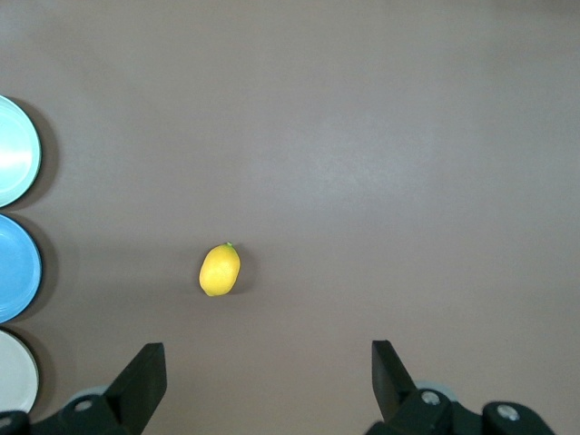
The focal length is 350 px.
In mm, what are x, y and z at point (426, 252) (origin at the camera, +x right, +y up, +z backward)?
(243, -63, -624)

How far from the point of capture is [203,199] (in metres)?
0.62

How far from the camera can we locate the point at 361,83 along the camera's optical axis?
1.990 ft

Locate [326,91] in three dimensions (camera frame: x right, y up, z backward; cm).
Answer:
(6.3, 21.9, -60.7)

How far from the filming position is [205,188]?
24.22 inches

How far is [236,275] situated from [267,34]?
1.354 ft

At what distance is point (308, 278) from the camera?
625mm

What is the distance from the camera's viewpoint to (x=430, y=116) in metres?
0.61

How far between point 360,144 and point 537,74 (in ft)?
1.10

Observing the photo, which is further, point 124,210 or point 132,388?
point 124,210

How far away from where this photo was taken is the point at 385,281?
62.6cm

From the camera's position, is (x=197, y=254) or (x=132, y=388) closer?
(x=132, y=388)

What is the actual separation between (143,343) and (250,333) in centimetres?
19.3

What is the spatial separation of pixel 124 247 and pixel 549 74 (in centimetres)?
80.7

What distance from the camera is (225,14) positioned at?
59.9cm

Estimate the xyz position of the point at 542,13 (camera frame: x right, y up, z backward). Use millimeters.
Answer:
(437, 354, -601)

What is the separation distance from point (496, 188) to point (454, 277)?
0.574 ft

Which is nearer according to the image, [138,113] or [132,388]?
[132,388]

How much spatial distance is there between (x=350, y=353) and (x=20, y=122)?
2.301 feet

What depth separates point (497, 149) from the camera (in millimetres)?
614

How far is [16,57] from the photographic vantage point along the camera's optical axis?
23.66 inches
